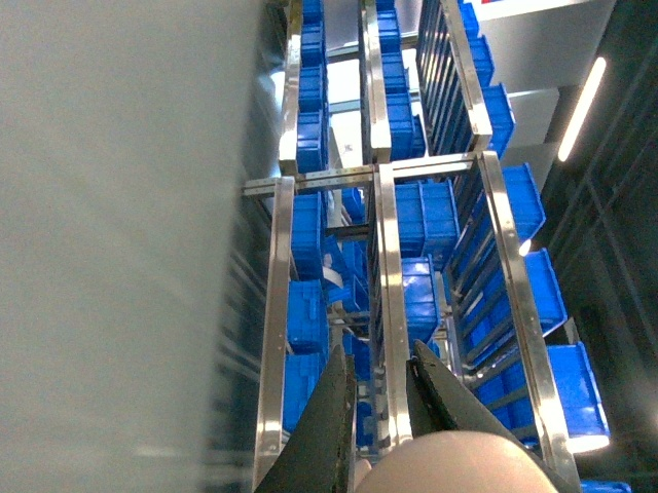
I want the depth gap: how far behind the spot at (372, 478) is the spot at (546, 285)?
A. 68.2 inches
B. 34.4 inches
A

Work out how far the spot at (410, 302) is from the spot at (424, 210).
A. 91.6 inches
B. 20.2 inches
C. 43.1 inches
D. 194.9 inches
B

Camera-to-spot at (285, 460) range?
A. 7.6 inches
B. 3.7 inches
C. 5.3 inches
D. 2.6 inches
D

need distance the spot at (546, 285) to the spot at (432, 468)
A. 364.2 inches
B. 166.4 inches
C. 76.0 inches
C

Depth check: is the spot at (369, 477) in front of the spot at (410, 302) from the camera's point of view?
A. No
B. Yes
B

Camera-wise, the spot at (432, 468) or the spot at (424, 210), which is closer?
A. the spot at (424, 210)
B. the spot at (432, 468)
B

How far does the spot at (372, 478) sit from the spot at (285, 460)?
0.6 inches.

